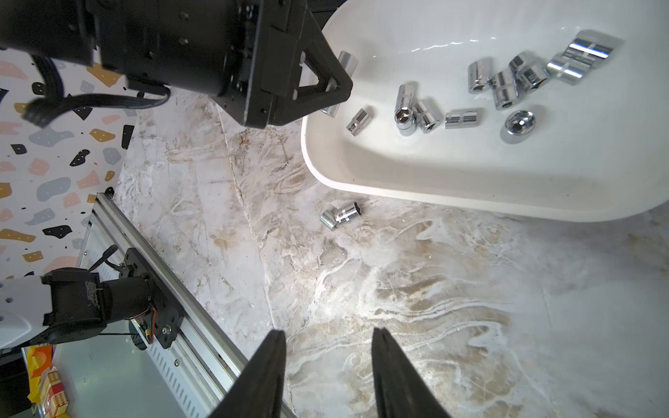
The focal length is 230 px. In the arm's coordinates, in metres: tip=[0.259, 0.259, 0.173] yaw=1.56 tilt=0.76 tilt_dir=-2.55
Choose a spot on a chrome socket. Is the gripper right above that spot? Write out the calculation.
Chrome socket: pixel (479, 70)
Going straight down, the gripper lands at: (405, 283)
Gap right in the image ~ 0.072 m
Gap up in the image ~ 0.180 m
Image right, in the arm's axes = (cos(yaw), sin(yaw)) = (cos(1.56), sin(1.56)) = (0.011, 1.000)
Image up, in the arm's axes = (-sin(yaw), cos(yaw)) = (-1.000, 0.011)
Move = gap right * image right + gap up * image up = 0.072 * (0.011, 1.000) + 0.180 * (-1.000, 0.011) = (-0.179, 0.074) m
Target = tip + move = (0.259, 0.259) + (-0.179, 0.074) = (0.080, 0.333) m
Distance to move = sqrt((-0.179)**2 + 0.074**2) = 0.194 m
Lined up (within 0.02 m)? 0.194 >= 0.02, so no
